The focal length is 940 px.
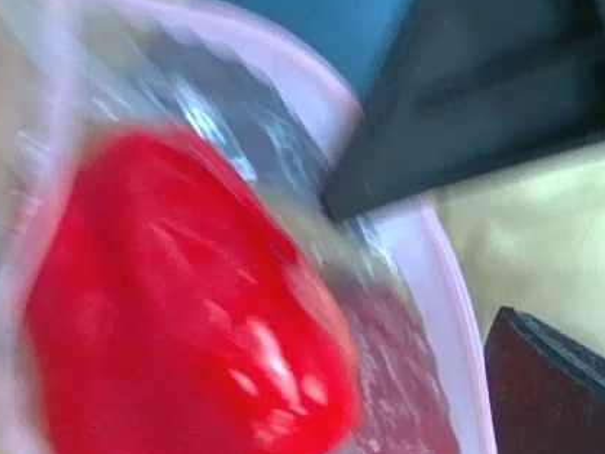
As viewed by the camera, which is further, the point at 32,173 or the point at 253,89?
the point at 253,89

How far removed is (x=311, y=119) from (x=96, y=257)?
68 mm

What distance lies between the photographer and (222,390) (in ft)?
0.654

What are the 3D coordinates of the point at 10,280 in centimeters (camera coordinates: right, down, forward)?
(-6.4, 1.2, 20.2)

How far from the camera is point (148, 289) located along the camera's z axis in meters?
0.207

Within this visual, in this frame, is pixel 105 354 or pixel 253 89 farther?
pixel 253 89

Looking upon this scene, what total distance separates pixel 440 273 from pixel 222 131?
70 mm

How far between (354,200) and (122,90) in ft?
0.218

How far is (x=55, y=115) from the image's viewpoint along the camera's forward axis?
0.196 meters

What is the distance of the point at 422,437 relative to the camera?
0.813 ft

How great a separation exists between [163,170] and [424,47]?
0.236ft

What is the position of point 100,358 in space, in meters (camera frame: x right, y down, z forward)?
(-0.045, 0.029, 0.207)

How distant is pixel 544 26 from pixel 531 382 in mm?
129

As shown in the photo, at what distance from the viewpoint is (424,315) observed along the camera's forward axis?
25.4cm

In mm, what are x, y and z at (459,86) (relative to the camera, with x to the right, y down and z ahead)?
(38, -35, 239)

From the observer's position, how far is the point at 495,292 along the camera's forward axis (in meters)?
0.508

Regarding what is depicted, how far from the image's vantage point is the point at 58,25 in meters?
0.194

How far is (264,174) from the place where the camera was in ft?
0.807

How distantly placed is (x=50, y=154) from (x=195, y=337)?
5.0 cm

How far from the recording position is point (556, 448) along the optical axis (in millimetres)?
120
